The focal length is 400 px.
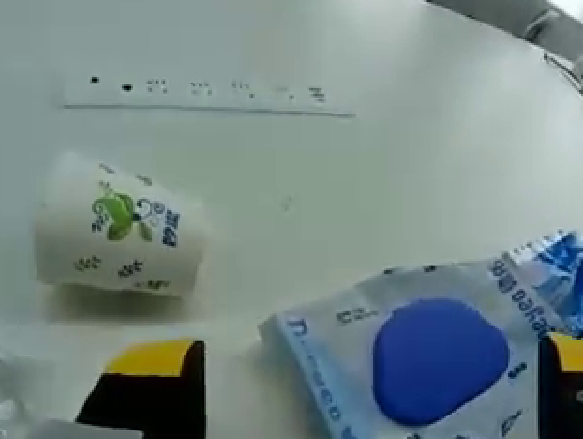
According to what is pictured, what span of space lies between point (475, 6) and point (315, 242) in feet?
9.52

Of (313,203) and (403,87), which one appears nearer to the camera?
(313,203)

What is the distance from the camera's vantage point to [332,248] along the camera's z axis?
276mm

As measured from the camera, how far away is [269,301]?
235 mm

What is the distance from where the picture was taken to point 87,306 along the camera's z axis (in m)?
0.20

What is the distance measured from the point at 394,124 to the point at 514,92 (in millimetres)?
434

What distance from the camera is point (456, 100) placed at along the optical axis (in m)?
0.52

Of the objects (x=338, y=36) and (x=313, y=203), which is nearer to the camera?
(x=313, y=203)

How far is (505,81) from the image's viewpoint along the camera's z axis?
0.69 m

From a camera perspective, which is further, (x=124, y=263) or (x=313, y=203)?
(x=313, y=203)

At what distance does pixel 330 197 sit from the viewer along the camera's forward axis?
30.8cm

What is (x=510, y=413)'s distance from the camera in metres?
0.21

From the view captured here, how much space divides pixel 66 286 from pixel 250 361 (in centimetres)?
11.2

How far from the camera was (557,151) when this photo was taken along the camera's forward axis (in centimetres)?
53.8

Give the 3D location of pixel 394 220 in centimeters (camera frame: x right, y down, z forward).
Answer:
(8.3, 0.1, 31.3)

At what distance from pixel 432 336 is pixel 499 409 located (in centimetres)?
6.9

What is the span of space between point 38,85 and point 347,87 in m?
0.34

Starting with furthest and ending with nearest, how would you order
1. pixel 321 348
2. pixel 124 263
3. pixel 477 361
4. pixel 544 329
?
1. pixel 544 329
2. pixel 477 361
3. pixel 321 348
4. pixel 124 263

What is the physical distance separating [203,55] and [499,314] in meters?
0.37

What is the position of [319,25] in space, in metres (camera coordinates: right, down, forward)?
(0.034, -0.293, 0.549)

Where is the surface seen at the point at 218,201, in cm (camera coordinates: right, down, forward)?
(-5.1, -1.2, 27.3)

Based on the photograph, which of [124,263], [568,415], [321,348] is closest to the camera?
[568,415]

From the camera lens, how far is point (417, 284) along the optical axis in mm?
255
